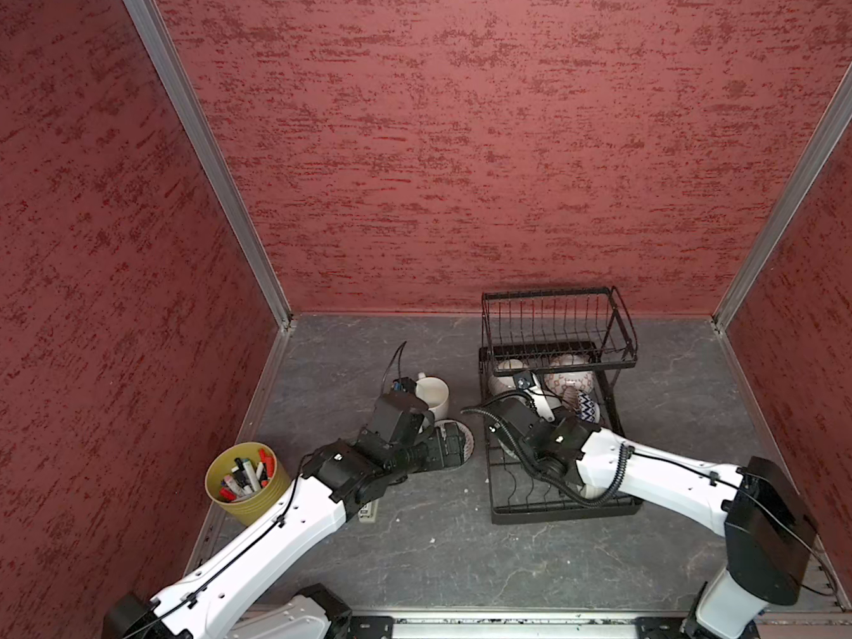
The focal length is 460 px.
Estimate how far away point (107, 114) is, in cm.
68.7
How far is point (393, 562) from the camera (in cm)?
83.7
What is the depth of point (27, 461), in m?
0.57
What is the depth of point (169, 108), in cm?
82.8
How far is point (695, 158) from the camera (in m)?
0.93
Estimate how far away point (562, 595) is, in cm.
80.2
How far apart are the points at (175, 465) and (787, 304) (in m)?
1.30
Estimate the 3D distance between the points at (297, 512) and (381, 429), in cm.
13.7
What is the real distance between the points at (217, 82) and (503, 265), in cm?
67.1
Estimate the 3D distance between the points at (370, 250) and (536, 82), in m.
0.52
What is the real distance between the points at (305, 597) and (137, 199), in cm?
68.2
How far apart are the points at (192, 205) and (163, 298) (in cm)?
20.3
